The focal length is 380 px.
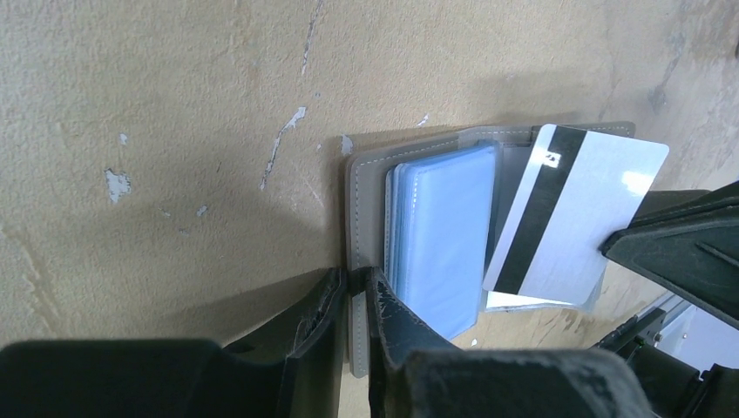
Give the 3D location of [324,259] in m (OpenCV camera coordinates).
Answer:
(-0.020, 0.018, 0.146)

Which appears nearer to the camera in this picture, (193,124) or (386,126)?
(193,124)

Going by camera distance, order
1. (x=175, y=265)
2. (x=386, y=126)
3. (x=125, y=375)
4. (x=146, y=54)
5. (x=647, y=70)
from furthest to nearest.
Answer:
1. (x=647, y=70)
2. (x=386, y=126)
3. (x=175, y=265)
4. (x=146, y=54)
5. (x=125, y=375)

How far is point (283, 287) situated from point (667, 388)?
0.431 meters

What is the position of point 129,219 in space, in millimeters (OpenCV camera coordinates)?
(-68, 2, 102)

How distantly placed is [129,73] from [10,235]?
0.158 feet

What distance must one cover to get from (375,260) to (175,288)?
72 mm

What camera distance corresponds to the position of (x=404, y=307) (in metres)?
0.099

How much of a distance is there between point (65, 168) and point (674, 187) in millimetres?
467

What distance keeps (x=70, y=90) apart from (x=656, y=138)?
1.215 feet

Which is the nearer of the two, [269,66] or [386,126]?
[269,66]

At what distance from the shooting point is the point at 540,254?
179 mm

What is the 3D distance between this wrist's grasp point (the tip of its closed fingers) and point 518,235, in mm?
82

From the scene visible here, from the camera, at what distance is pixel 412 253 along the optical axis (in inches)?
5.79

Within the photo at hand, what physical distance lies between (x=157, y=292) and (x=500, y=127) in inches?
6.15

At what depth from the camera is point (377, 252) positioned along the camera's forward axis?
0.495 ft

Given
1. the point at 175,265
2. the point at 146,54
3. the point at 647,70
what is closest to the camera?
the point at 146,54

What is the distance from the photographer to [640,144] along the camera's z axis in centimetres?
14.9

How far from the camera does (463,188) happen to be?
0.154m

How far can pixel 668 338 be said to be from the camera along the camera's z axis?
53.8 cm

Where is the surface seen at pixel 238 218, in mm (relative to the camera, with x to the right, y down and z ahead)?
(-44, 2, 120)

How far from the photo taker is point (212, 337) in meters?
0.129

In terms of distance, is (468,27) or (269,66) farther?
(468,27)

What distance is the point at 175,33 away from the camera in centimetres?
9.5

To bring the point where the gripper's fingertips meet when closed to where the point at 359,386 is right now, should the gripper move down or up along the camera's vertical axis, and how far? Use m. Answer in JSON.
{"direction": "down", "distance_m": 0.061}

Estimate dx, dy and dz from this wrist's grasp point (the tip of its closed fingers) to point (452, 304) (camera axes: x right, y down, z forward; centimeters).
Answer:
(4.4, 1.8, 2.8)

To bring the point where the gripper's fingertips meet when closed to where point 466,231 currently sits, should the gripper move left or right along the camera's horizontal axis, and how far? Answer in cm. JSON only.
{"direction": "right", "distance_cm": 4.8}
